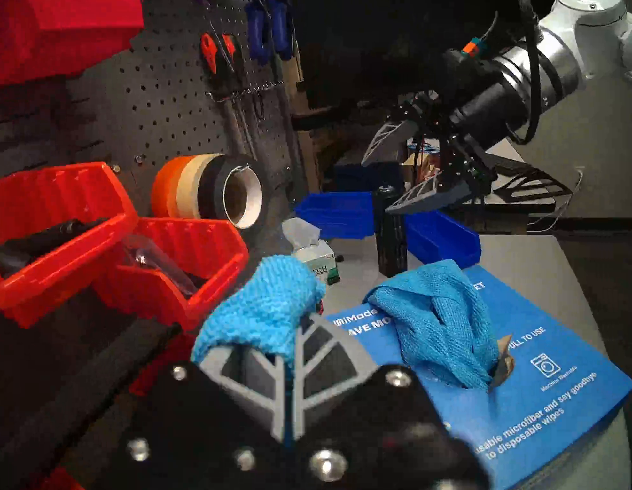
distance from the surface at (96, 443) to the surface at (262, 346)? 36.5 cm
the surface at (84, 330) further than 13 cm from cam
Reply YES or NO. YES
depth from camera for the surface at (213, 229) 32.3 cm
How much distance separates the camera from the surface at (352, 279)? 73.6 cm
